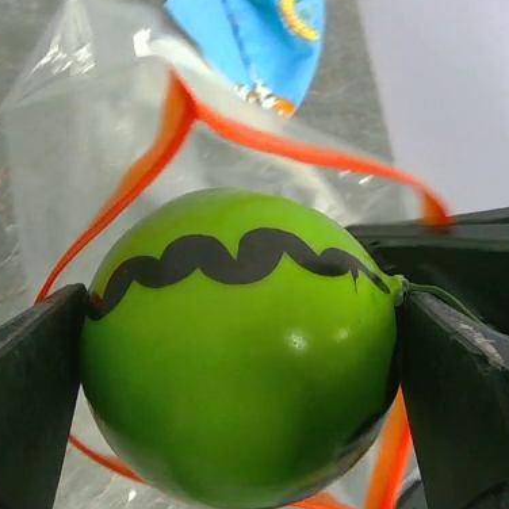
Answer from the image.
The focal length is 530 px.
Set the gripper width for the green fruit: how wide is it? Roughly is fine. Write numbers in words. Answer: Three inches
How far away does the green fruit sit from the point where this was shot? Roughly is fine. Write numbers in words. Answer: Four inches
